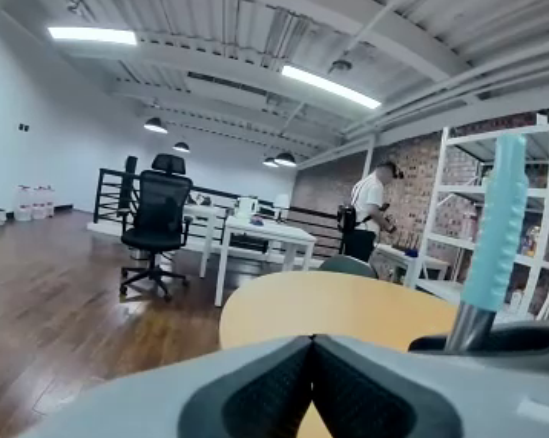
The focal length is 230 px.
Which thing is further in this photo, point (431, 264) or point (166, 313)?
point (431, 264)

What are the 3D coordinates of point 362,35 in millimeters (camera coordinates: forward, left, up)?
(1543, -673, 1539)

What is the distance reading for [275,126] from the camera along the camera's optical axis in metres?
4.819

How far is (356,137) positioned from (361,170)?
77.3 centimetres

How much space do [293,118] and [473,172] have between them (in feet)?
12.247

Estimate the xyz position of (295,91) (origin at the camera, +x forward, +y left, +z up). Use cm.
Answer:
(321.7, -26.5, 192.0)

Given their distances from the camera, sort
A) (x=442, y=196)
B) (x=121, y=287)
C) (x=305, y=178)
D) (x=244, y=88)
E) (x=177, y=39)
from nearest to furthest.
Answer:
1. (x=121, y=287)
2. (x=442, y=196)
3. (x=177, y=39)
4. (x=244, y=88)
5. (x=305, y=178)

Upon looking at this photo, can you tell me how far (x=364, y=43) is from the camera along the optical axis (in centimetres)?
206.1

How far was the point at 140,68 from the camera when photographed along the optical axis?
365.4 cm

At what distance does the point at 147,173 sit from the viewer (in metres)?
2.056

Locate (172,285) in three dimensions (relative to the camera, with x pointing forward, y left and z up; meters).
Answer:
(2.134, 0.992, -0.630)

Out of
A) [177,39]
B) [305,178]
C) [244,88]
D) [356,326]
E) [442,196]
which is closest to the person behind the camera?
[356,326]

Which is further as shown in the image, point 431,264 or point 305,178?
point 305,178

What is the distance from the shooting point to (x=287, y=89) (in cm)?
320.6

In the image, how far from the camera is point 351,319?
1.910ft

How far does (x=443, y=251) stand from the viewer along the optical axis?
80.57 inches

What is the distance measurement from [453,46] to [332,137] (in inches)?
133.45

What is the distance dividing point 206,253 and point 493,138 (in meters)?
2.767

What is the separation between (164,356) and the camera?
119.0 cm

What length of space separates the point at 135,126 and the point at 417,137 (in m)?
5.452

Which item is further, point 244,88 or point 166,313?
point 244,88

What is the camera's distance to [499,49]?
1292 mm

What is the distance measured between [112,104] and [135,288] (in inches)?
174.97
